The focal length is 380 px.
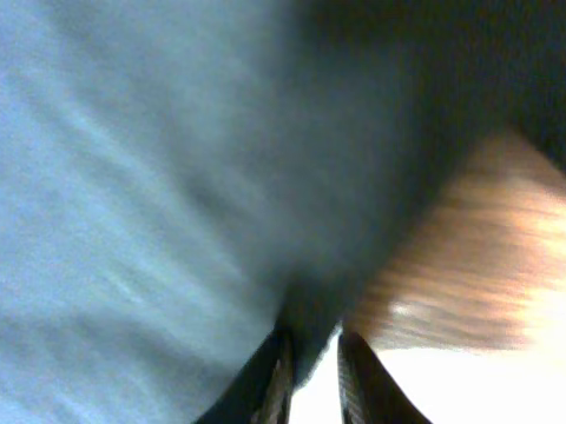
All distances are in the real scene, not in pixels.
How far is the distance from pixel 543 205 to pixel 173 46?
0.09 meters

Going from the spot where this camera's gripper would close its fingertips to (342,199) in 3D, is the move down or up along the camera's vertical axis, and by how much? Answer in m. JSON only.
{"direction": "up", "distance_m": 0.037}

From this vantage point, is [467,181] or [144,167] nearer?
[467,181]

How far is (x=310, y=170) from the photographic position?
0.09 metres

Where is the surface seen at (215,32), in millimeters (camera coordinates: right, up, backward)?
(-14, 38, -82)

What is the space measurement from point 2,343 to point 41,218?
6.4cm

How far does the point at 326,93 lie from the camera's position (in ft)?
0.26

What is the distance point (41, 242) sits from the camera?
0.398 ft

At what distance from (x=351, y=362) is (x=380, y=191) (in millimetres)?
36

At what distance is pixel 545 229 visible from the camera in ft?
0.25

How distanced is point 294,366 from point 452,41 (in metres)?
0.09

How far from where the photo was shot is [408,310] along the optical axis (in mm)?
91

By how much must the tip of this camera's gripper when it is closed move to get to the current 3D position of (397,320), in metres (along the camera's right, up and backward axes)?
(0.021, 0.007, 0.002)

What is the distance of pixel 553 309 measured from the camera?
8.1 cm

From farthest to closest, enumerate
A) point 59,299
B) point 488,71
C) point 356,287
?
point 59,299 > point 356,287 > point 488,71

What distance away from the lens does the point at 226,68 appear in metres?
0.08

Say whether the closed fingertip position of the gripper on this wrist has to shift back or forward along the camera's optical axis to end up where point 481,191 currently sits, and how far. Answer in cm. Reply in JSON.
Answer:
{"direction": "back", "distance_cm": 1.9}

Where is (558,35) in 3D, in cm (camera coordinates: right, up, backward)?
(4.6, 3.0, -6.0)

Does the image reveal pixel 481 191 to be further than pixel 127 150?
No

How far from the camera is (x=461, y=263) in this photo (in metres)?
0.08

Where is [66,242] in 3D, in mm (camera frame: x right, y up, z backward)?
(-64, -9, -118)

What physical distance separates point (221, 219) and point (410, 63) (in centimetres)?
5.7

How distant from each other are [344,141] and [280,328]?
53 millimetres

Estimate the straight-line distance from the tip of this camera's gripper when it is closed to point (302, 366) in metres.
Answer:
0.01

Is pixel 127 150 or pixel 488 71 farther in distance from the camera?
pixel 127 150

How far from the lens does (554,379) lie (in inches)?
3.41

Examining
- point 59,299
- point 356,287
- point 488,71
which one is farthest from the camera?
point 59,299
